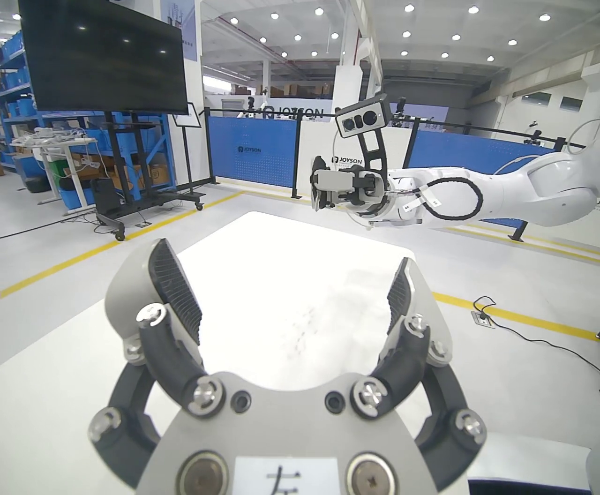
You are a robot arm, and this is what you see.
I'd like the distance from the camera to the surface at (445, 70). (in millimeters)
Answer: That's 5857 mm.
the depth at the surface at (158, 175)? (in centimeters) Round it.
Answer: Close to 267 cm.
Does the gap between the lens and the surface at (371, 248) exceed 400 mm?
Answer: yes
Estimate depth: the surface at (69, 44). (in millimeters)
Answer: It's about 1294 mm away.
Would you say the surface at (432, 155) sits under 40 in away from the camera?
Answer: no
